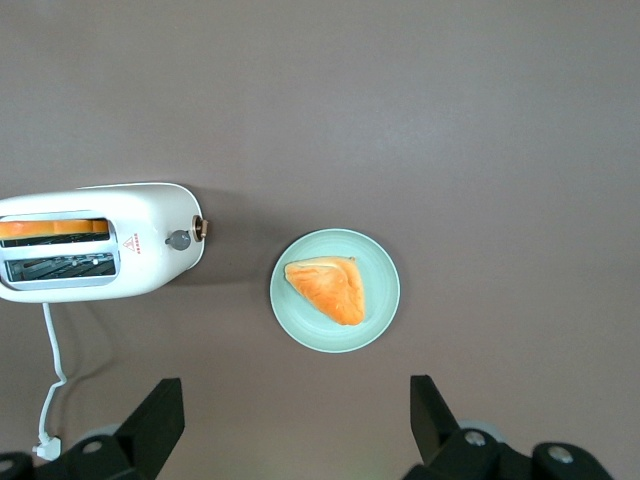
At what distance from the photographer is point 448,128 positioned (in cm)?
57.6

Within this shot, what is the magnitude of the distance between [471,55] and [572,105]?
0.171 meters

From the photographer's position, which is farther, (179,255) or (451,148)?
(451,148)

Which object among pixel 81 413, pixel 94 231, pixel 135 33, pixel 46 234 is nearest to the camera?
pixel 46 234

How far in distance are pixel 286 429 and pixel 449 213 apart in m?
0.455

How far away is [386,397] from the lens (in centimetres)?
65.2

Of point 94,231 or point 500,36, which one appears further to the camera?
point 500,36

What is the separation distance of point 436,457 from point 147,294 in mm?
616

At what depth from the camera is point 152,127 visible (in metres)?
0.575

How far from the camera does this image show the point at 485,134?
0.578 m

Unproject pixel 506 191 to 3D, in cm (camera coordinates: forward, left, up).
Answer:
(59.3, -28.1, 7.6)

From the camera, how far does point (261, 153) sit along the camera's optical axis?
582 millimetres

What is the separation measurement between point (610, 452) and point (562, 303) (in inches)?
11.60

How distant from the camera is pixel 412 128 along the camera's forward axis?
0.576 m

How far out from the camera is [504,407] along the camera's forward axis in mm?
655

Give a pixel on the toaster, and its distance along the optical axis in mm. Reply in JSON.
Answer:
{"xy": [95, 256], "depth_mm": 463}

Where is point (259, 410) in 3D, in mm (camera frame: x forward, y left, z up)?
(655, 111, -290)

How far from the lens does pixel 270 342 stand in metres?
0.635
